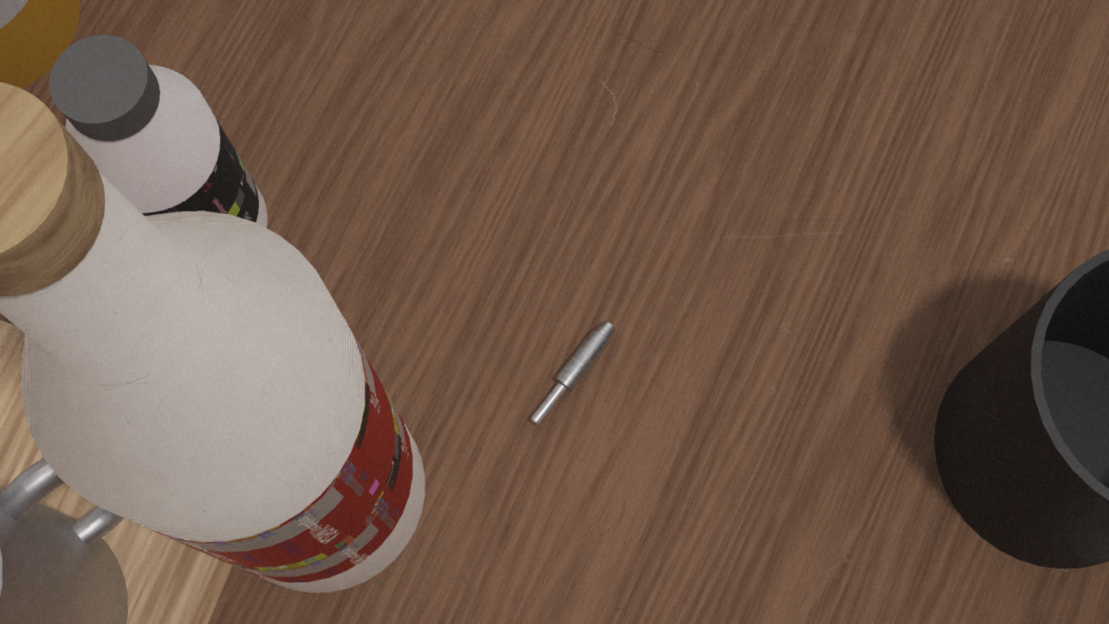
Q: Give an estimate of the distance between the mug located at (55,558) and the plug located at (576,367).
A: Looks like 19.1cm.
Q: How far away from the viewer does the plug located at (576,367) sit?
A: Maybe 49.3cm.
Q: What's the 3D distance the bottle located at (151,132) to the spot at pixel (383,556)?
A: Close to 16.4cm.
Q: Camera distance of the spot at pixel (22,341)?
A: Around 50.7cm.
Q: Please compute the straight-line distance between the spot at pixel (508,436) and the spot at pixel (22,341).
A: ~19.1cm
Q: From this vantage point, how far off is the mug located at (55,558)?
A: Roughly 41.6cm.
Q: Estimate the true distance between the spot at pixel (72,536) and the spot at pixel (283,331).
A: 19.9cm or so.
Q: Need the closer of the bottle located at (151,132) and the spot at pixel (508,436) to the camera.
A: The bottle located at (151,132), it seems.
